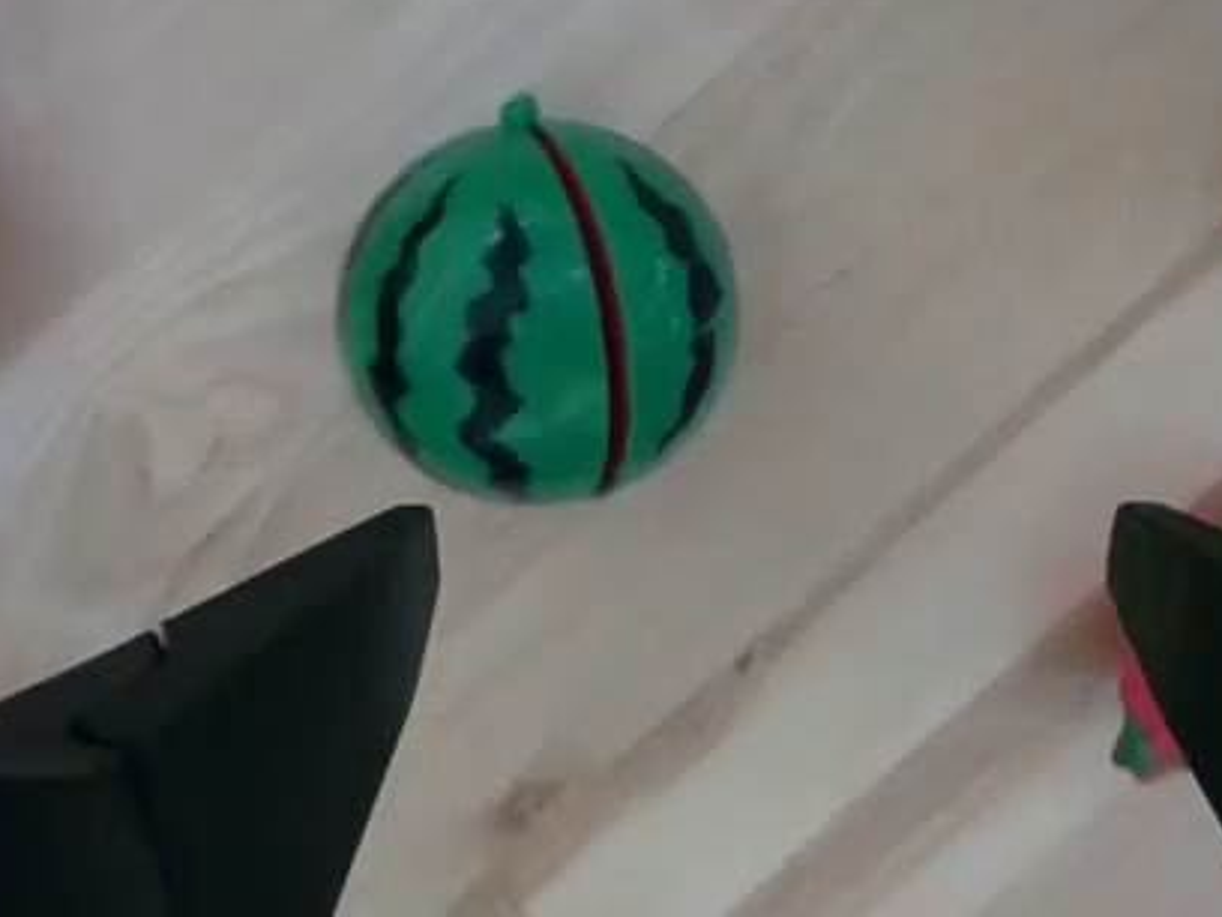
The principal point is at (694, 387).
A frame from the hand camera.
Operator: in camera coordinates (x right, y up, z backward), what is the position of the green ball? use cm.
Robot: (-2.1, 1.3, -13.0)
